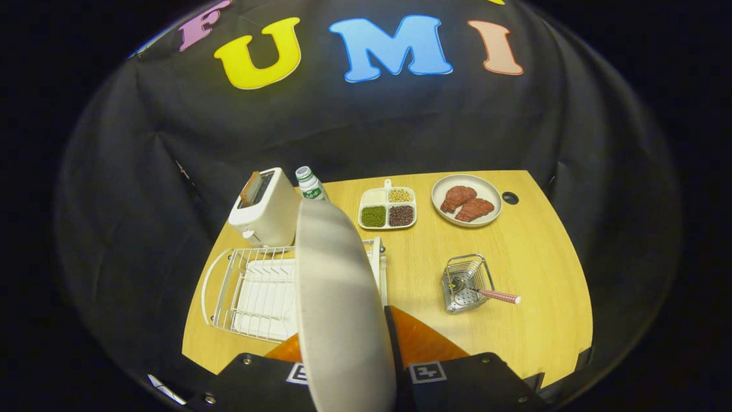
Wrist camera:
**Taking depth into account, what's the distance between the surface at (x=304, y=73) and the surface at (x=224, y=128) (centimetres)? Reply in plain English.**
Between the surface at (x=304, y=73) and the surface at (x=224, y=128), the distance is 36.8 cm.

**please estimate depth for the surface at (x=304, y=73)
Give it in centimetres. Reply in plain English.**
Relative to the camera, the surface at (x=304, y=73) sits at a depth of 51.5 cm.

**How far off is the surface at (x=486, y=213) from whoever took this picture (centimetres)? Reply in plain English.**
Relative to the camera, the surface at (x=486, y=213) sits at a depth of 49.9 cm.

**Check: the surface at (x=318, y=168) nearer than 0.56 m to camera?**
no

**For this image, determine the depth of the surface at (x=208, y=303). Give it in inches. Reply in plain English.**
The surface at (x=208, y=303) is at a depth of 16.6 in.

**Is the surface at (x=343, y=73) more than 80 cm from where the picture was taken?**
no

